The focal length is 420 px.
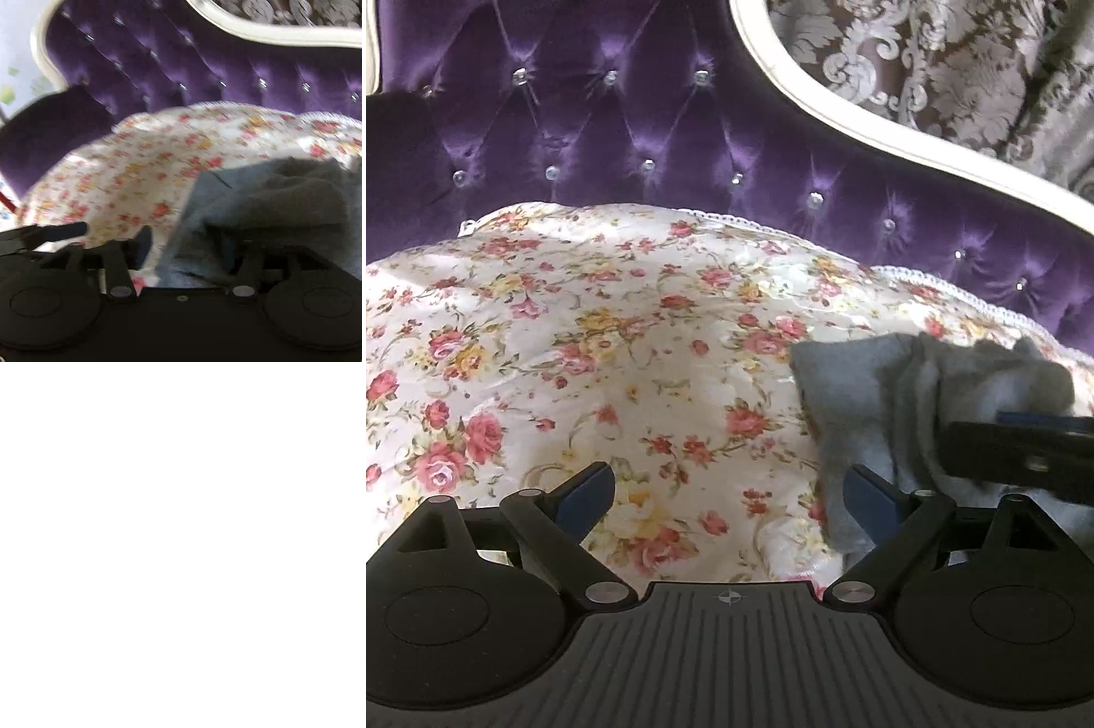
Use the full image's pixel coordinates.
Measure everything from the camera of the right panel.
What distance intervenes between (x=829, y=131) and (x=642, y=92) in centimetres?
20.4

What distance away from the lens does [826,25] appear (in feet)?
1.123

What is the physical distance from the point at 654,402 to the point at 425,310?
0.174m

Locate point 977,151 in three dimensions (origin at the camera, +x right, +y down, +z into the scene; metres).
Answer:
(0.302, -0.262, 0.396)

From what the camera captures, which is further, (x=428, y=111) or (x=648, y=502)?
(x=428, y=111)

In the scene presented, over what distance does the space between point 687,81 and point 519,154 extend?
0.628 feet

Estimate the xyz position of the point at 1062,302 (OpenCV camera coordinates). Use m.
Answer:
(0.429, -0.082, 0.408)

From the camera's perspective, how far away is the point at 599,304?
0.269 m

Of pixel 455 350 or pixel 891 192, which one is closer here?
pixel 455 350

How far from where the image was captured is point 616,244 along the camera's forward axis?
1.109ft

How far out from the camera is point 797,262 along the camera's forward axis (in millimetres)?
352

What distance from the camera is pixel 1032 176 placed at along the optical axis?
1.222 feet

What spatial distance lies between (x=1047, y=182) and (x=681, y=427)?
20.46 inches

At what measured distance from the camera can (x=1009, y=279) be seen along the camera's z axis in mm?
413

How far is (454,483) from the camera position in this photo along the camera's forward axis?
150 mm

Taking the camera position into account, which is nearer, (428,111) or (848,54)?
(428,111)

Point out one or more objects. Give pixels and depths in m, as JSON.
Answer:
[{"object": "bedspread", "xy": [566, 363], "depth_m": 0.218}]

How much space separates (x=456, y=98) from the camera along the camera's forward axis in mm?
284
